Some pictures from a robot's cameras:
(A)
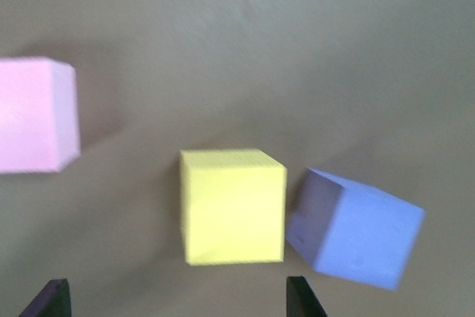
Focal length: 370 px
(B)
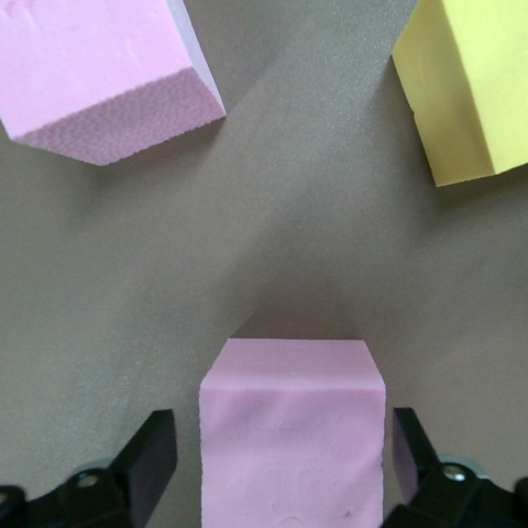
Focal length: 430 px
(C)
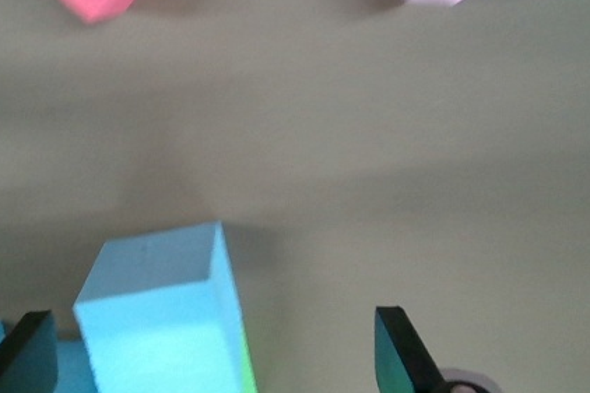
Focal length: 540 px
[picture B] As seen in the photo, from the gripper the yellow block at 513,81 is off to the right.
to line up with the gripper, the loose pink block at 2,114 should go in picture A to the right.
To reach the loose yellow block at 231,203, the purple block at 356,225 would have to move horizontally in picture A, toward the left.
